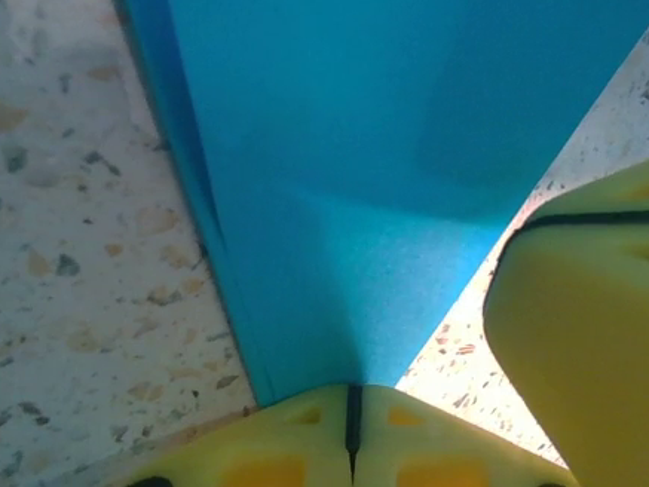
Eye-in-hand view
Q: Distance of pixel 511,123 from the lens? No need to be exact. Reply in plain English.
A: Pixel 511,123 appears at a camera distance of 8 cm.
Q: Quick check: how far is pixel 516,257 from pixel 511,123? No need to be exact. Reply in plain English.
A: From pixel 516,257 to pixel 511,123 it is 3 cm.
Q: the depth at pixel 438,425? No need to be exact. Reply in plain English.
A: The estimated depth of pixel 438,425 from the camera is 8 cm.
